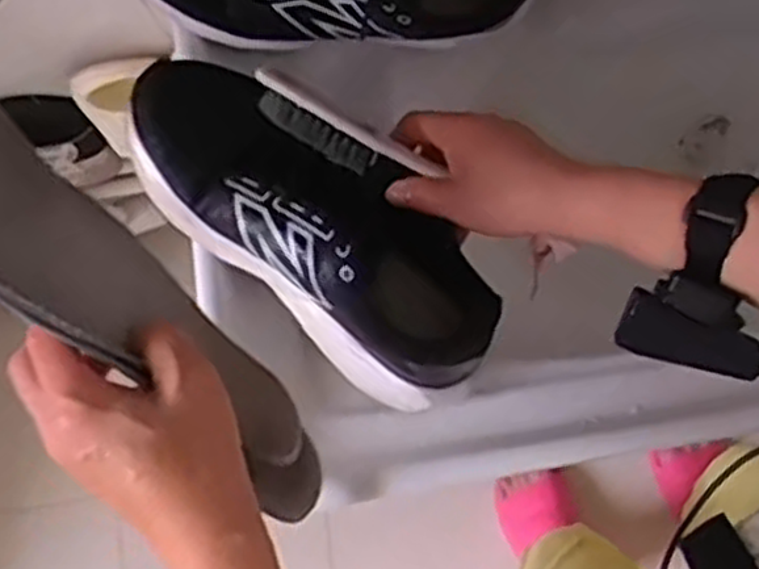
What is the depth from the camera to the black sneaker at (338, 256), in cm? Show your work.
Edges: (142, 72), (477, 369)
Actual size across the line of sight ≈ 27.1 cm
Apparent size = √((477 − 142)² + (369 − 72)²) = 448 px
Focal length ≈ 920 px
Depth = focal length × actual size / apparent size = 920 × 27.1 / 448 = 55.7 cm
